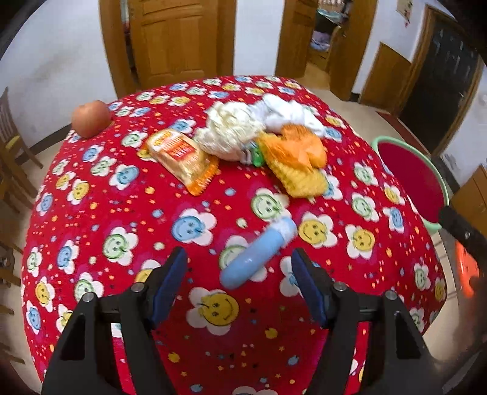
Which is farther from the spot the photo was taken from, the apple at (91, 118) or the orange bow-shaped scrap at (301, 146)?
That's the apple.
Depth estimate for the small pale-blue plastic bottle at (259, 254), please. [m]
I'd say 0.123 metres.
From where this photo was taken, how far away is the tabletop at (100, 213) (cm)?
15.8 centimetres from the camera.
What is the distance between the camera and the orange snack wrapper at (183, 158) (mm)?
177 millimetres or so.
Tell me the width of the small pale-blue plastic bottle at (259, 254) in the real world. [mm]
Somewhere near 18 millimetres.
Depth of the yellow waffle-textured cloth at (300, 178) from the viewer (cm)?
15.8 centimetres, roughly.
